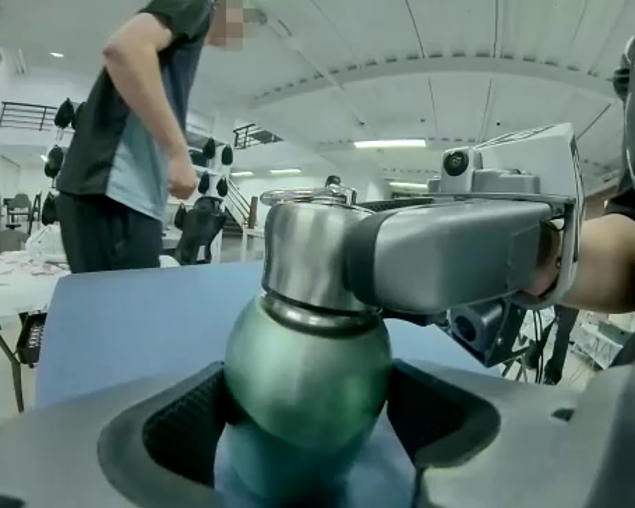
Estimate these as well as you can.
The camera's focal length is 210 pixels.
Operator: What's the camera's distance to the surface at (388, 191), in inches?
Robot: 200.9in
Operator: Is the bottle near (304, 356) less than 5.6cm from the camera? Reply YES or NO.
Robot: NO
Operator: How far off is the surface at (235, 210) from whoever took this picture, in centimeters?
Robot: 618.4cm
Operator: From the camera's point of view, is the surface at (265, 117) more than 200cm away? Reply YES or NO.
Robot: YES
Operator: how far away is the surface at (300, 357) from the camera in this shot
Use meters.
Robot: 0.081m
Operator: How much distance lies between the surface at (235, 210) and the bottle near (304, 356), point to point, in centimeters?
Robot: 676.2cm
